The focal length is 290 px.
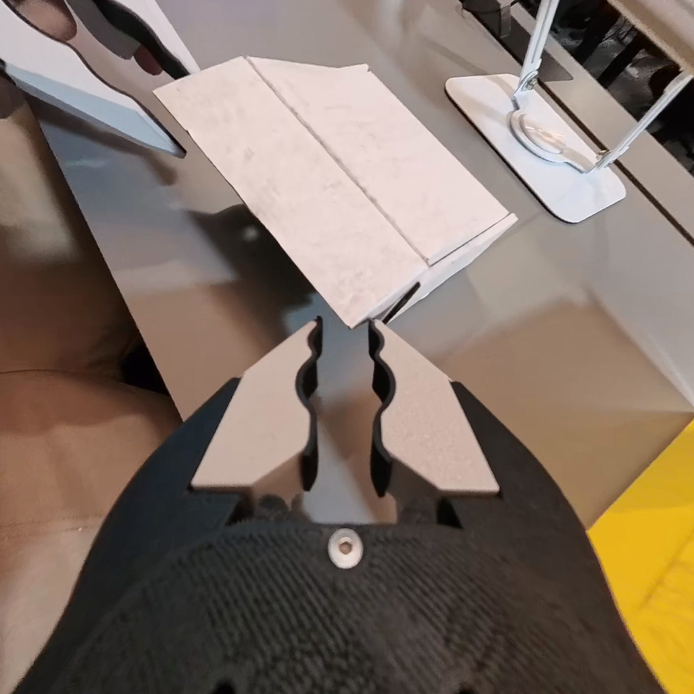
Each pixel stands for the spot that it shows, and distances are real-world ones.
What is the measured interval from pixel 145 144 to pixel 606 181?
483 millimetres

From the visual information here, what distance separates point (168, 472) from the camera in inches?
2.59

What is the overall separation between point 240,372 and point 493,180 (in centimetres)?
31.3

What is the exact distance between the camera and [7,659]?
140 mm

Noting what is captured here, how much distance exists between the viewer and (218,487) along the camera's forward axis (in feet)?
0.21

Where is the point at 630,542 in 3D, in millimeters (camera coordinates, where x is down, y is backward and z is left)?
(104, -154, -151)

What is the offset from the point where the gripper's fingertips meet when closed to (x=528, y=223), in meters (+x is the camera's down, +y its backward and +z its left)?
(-0.109, -0.137, -0.181)

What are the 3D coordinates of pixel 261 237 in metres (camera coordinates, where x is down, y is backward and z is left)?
(-0.074, -0.198, 0.058)

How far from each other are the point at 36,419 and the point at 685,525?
370mm

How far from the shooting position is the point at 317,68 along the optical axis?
7.08 inches

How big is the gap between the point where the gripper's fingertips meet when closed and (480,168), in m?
0.27

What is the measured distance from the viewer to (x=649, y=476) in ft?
0.66

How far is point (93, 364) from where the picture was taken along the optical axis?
0.755 feet

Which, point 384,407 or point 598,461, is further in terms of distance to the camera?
point 598,461

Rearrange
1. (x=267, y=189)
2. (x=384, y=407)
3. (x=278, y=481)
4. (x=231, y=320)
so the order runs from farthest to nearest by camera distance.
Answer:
(x=231, y=320)
(x=267, y=189)
(x=384, y=407)
(x=278, y=481)

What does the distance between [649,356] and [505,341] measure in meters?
0.16

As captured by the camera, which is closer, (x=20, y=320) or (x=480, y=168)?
(x=20, y=320)

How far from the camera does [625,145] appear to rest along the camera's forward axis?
0.31 m

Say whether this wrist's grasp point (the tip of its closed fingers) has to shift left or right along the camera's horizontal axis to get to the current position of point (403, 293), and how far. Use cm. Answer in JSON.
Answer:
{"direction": "right", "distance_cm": 2.7}

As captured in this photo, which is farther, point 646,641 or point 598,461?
point 598,461

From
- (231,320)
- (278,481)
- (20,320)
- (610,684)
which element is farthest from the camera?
(20,320)

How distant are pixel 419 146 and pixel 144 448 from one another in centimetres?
26.5

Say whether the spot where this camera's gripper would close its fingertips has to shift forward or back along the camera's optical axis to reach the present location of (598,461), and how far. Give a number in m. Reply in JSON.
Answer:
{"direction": "forward", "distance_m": 0.053}

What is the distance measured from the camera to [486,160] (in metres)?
0.31

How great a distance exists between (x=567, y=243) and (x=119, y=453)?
1.385 ft

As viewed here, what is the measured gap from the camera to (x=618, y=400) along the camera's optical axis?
23.3 centimetres

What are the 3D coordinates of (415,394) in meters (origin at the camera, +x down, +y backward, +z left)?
(0.014, -0.088, -0.021)
